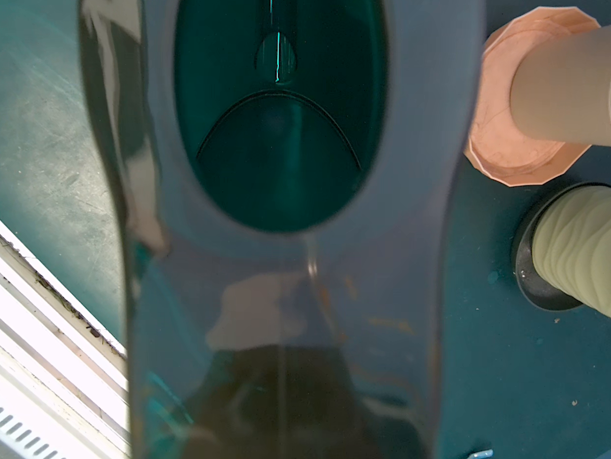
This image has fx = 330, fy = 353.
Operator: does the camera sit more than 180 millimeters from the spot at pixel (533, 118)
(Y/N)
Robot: Y
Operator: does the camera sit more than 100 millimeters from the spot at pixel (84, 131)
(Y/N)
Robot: Y
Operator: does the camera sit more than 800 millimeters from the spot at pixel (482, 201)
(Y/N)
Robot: N
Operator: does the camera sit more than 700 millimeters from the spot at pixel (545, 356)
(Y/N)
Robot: N
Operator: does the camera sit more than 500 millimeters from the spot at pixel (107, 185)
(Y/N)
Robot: N
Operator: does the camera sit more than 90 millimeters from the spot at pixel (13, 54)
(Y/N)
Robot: Y
